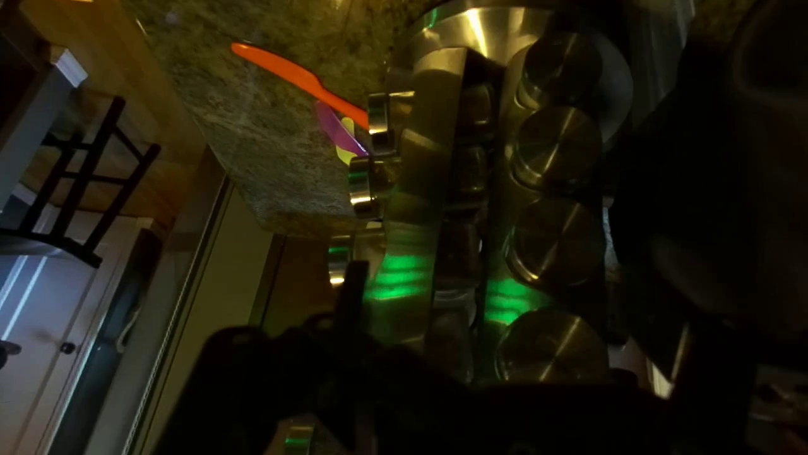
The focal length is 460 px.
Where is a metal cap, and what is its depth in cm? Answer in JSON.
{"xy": [557, 150], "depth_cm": 24.9}
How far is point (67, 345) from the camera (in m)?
2.87
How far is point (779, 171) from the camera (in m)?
0.29
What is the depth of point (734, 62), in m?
0.30
